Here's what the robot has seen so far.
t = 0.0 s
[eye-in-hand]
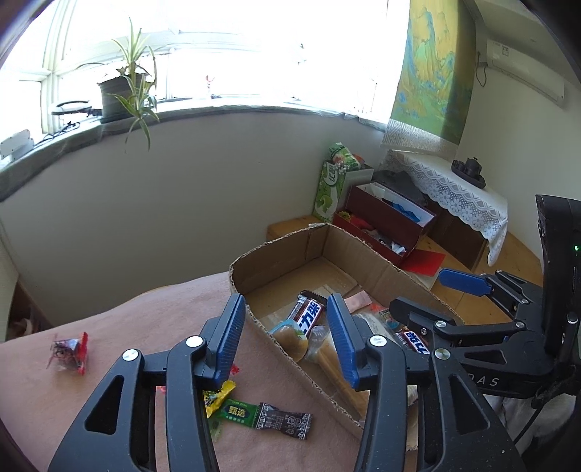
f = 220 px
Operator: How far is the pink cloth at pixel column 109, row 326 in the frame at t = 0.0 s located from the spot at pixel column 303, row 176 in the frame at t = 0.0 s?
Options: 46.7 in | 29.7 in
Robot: 29.7 in
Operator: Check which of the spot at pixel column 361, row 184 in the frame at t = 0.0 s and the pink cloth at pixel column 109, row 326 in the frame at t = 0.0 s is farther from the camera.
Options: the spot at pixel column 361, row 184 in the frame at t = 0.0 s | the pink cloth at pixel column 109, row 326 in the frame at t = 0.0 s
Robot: the spot at pixel column 361, row 184 in the frame at t = 0.0 s
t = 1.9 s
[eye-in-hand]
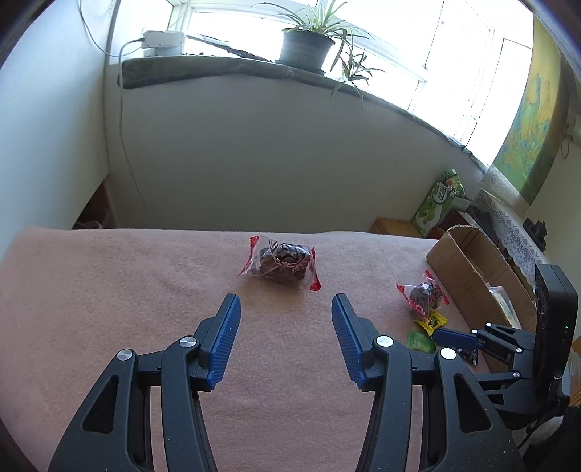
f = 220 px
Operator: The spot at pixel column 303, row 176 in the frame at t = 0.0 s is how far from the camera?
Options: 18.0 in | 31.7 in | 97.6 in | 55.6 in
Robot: 31.7 in
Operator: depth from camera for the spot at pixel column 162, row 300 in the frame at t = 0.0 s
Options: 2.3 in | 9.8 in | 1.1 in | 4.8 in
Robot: 9.8 in
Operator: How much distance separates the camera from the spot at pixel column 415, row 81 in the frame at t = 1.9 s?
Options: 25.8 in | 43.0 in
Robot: 43.0 in
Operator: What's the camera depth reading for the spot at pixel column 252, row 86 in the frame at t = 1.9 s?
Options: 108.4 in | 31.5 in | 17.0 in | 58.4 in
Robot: 17.0 in
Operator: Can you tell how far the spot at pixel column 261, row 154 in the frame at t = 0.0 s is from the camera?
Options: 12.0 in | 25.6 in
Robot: 25.6 in
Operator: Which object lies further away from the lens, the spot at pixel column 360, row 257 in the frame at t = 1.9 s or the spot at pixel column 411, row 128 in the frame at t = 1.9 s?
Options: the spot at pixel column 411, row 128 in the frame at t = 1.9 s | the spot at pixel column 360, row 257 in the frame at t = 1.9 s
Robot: the spot at pixel column 411, row 128 in the frame at t = 1.9 s
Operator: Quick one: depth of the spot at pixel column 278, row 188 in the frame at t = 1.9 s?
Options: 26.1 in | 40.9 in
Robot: 26.1 in
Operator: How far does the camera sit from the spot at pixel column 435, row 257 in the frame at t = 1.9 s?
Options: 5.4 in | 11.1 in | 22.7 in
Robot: 11.1 in
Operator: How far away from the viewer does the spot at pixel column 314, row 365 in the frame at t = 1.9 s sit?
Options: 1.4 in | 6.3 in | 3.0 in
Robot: 6.3 in
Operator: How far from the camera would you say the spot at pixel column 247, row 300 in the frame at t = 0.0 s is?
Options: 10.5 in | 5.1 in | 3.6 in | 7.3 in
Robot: 10.5 in
